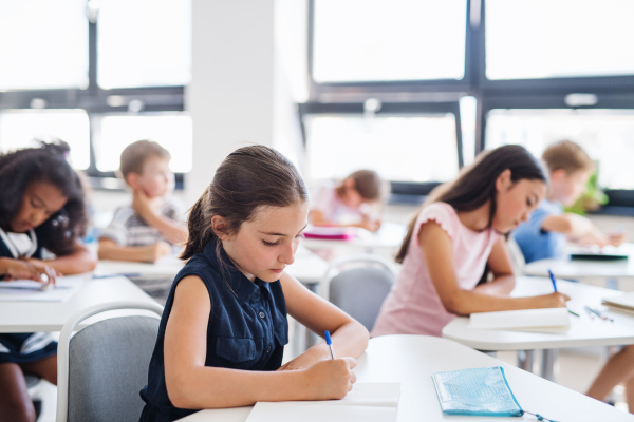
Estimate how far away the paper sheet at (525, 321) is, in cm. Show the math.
Edge pixels: (469, 320), (569, 320)
Physical size ≈ 26.5 cm
Size in the image = 569 - 469 = 100 px
Focal length ≈ 530 px
Distance from the camera = focal length * physical size / size in the image = 530 * 26.5 / 100 = 140.4 cm
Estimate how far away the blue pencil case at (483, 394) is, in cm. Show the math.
Edge pixels: (433, 374), (522, 415)
Physical size ≈ 17.8 cm
Size in the image = sqrt((522 - 433)^2 + (415 - 374)^2) = 98 px
Distance from the camera = focal length * physical size / size in the image = 530 * 17.8 / 98 = 96.3 cm
